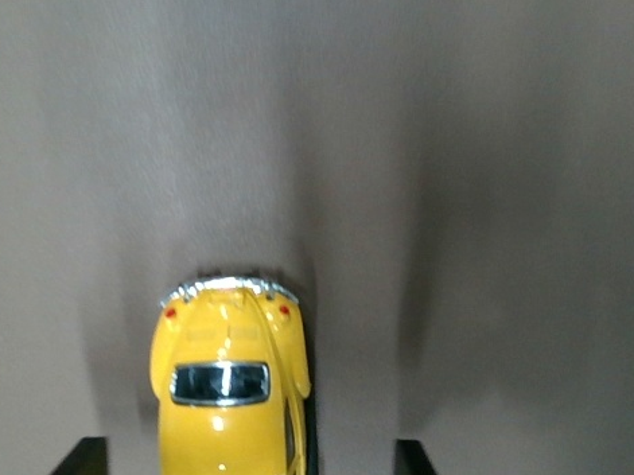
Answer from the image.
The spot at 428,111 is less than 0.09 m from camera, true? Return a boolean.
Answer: false
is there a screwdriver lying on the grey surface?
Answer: No, no screwdriver
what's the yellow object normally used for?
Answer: It's a toy or model car, used for play or display.
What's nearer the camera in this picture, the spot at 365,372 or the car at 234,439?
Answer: the car at 234,439
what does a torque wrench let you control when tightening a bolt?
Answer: The tightening torque applied
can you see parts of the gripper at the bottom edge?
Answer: Yes, two dark tips
